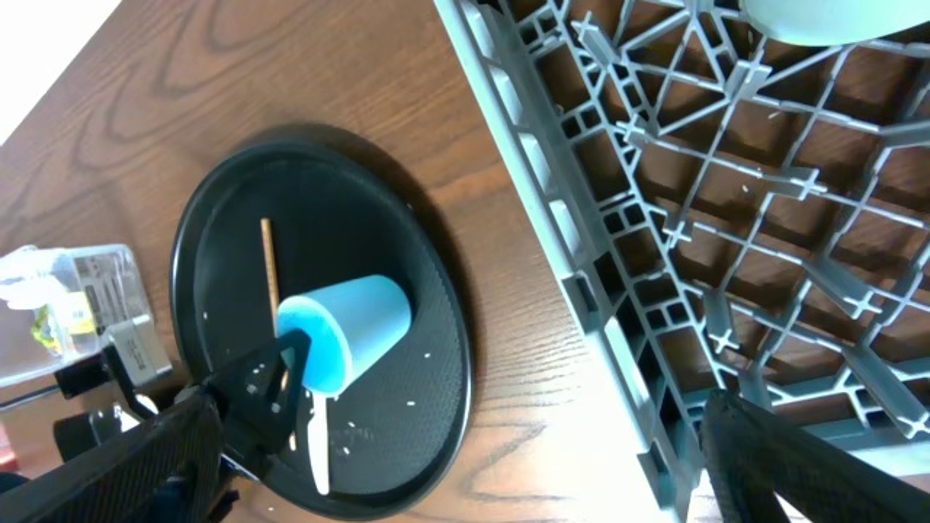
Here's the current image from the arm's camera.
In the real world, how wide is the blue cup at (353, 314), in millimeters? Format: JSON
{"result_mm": 81}

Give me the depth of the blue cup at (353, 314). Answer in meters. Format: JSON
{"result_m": 0.331}

